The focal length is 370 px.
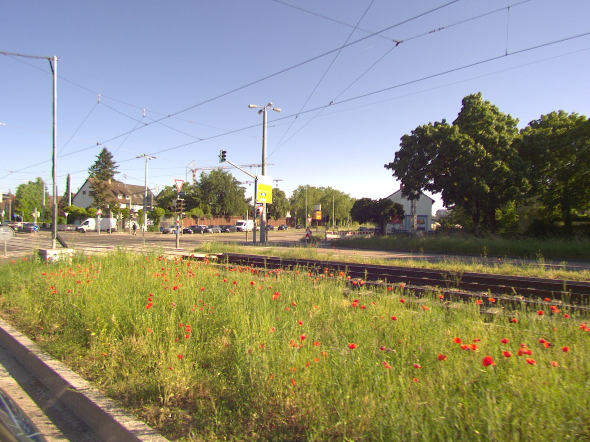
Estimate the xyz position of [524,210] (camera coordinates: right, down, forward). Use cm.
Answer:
(2585, -117, 4131)

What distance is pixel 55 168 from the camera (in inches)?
425

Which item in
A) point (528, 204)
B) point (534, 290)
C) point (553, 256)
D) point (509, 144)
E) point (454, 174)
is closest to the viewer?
point (534, 290)

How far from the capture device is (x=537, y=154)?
34.7m

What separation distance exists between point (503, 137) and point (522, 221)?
66.1 ft

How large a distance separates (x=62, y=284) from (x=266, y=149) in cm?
2901

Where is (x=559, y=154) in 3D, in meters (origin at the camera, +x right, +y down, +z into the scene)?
(26.54, -6.51, 36.82)

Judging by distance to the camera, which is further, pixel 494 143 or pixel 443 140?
pixel 494 143

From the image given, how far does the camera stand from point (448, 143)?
91.0ft

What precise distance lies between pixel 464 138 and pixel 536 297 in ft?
73.2

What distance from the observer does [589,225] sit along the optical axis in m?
33.0

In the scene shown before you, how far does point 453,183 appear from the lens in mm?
30479

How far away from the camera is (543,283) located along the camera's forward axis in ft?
29.6

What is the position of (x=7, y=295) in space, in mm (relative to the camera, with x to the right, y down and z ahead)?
(-5568, 1416, 7153)

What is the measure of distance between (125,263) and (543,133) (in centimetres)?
3684

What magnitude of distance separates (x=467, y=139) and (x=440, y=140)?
1843 mm

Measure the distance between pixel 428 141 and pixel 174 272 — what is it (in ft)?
86.3

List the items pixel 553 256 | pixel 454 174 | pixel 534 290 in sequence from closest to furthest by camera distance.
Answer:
pixel 534 290
pixel 553 256
pixel 454 174

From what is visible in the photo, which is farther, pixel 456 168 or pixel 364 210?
pixel 364 210

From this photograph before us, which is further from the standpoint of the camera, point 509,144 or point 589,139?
point 589,139

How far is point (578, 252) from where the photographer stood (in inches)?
777

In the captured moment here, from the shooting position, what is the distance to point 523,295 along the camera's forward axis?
788cm

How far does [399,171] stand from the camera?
30.5 m
